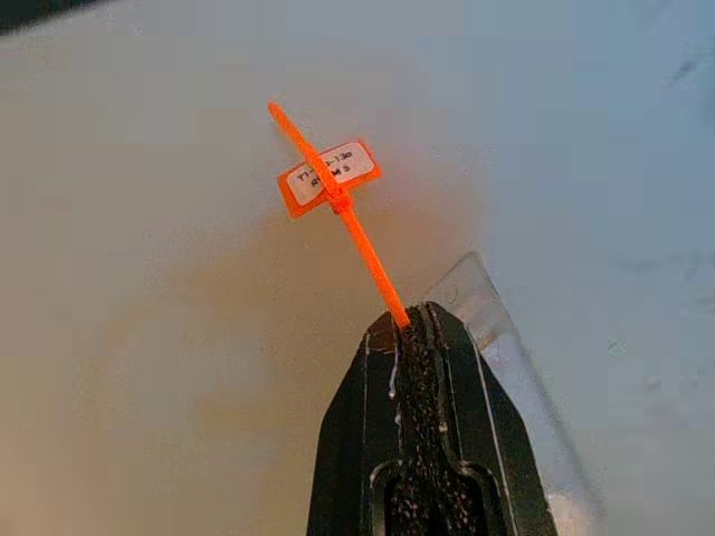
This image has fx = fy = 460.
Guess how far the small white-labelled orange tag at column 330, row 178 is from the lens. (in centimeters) Around 11.1 cm
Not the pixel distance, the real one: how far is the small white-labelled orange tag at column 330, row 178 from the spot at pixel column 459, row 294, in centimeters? Around 4.4 cm
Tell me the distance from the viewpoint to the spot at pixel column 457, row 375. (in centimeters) Around 7.6 cm
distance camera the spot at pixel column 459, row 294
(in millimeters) Around 115 mm
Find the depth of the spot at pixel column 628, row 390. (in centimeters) Around 10.7 cm
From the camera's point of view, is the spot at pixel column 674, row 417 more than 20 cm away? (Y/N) N
